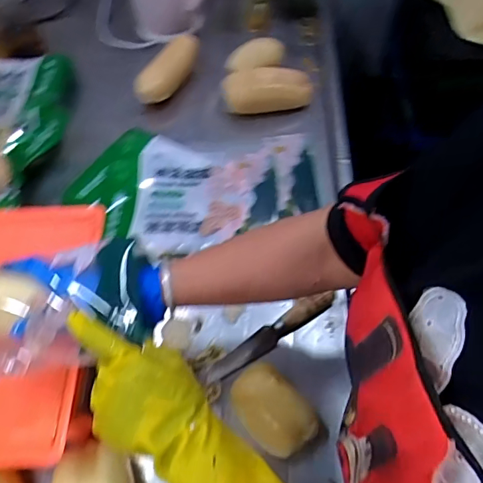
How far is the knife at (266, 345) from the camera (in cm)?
59.0
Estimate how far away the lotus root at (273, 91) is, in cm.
81.3
